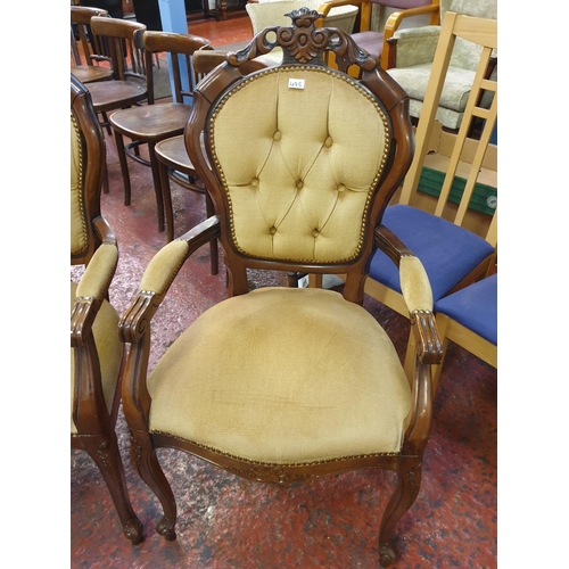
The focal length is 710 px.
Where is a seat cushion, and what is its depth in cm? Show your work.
Position in the image: (282, 379)
Opposite edges: (148, 379), (407, 384)
Span in pixels = sqrt((407 - 148)^2 + (384 - 379)^2) = 259 px
Physical span: about 54.4 cm
Depth = focal length * physical span / span in pixels = 710 * 54.4 / 259 = 149.1 cm
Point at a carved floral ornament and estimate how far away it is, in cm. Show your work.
Position in the image: (303, 42)
Opposite edges: (229, 54), (374, 60)
Span in pixels = sqrt((374 - 229)^2 + (60 - 54)^2) = 145 px
Physical span: about 30.9 cm
Depth = focal length * physical span / span in pixels = 710 * 30.9 / 145 = 151.3 cm
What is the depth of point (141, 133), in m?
2.598
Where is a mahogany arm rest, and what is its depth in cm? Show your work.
Position in the image: (413, 295)
Opposite edges: (384, 225), (437, 363)
Span in pixels = sqrt((437 - 384)^2 + (363 - 225)^2) = 148 px
Physical span: about 31.0 cm
Depth = focal length * physical span / span in pixels = 710 * 31.0 / 148 = 148.7 cm
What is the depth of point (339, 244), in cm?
165.7
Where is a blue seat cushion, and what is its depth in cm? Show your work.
Position in the image: (430, 249)
Opposite edges: (377, 250), (491, 254)
Span in pixels = sqrt((491 - 377)^2 + (254 - 250)^2) = 114 px
Physical span: about 30.6 cm
Depth = focal length * physical span / span in pixels = 710 * 30.6 / 114 = 190.6 cm
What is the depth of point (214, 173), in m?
1.614
